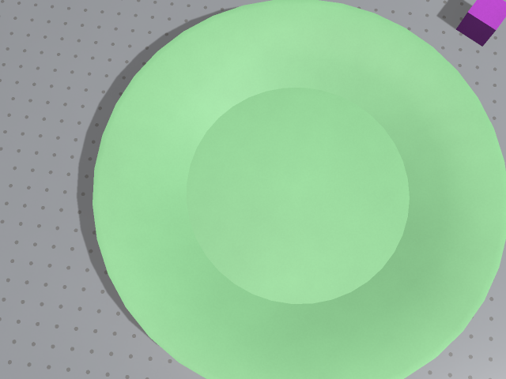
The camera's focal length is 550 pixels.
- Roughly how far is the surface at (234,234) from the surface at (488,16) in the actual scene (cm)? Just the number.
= 17.1
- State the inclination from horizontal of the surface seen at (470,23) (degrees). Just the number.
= 90
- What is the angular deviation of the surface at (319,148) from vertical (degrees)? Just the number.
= 90
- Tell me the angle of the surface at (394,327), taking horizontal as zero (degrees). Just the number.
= 22
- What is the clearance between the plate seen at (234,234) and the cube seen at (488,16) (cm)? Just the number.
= 2.9
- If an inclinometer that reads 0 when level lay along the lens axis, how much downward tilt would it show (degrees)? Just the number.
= 76
